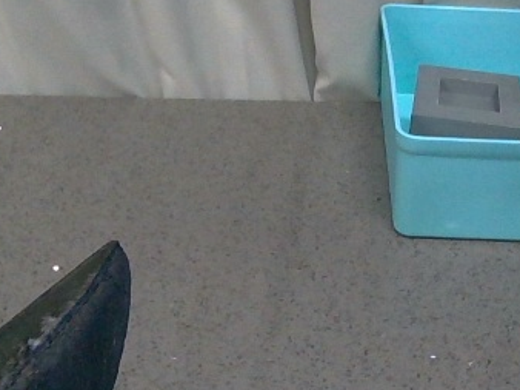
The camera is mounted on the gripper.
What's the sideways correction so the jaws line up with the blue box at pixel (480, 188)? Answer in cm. right 10.8 cm
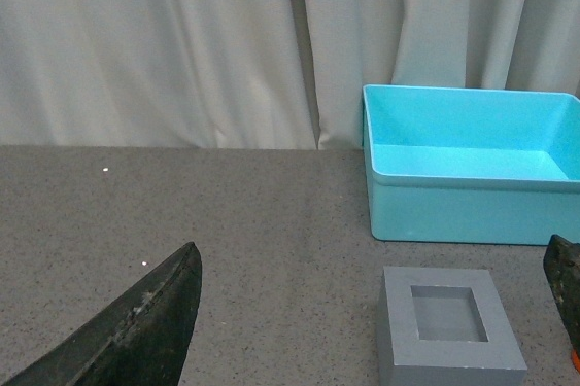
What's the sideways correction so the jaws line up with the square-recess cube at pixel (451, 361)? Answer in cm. right 7.4 cm
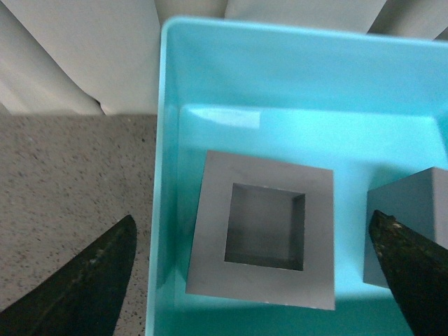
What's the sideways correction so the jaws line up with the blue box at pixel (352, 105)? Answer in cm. right 12.6 cm
